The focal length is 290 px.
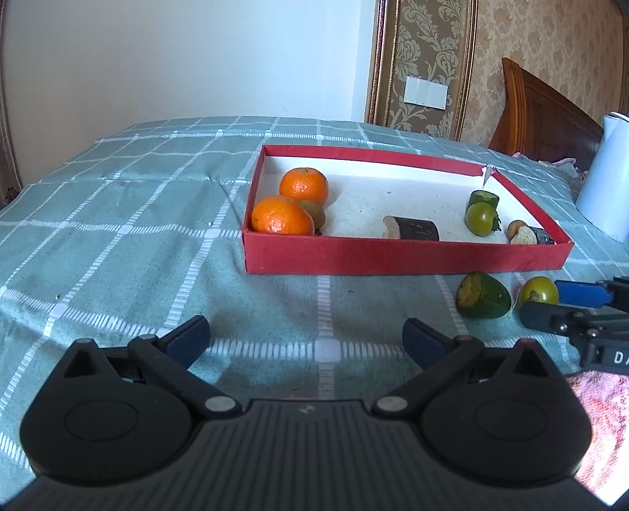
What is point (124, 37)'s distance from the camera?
0.55m

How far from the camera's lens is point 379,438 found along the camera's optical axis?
49 mm

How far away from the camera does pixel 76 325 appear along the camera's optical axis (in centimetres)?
13.6

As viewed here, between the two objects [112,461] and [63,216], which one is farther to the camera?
[63,216]

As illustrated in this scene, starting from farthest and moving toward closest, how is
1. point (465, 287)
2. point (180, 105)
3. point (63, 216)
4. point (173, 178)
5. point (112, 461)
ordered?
1. point (180, 105)
2. point (173, 178)
3. point (63, 216)
4. point (465, 287)
5. point (112, 461)

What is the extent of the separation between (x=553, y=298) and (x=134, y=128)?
30.24 inches

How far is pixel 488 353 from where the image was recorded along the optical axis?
0.272ft

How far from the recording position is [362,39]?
0.71 meters

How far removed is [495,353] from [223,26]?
2.984 feet

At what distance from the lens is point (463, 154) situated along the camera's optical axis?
1.706ft

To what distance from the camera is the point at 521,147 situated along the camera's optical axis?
89.2cm

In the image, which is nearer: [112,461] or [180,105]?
[112,461]

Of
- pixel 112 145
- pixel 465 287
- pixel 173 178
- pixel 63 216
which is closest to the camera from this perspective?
pixel 465 287

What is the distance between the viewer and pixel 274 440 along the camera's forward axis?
0.160ft

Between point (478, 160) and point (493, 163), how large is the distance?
0.05 m

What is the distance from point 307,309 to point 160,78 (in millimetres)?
836

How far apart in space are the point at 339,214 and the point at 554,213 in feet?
1.25

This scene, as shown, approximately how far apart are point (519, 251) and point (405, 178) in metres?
0.18

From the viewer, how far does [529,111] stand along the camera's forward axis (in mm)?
851

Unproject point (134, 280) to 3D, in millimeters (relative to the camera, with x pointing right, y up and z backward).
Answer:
(-118, -23, -176)

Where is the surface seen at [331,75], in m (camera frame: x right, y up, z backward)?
(0.078, 0.531, -0.788)

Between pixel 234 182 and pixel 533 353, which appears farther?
pixel 234 182

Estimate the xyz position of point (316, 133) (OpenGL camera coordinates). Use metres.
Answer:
(0.019, 0.214, -0.516)
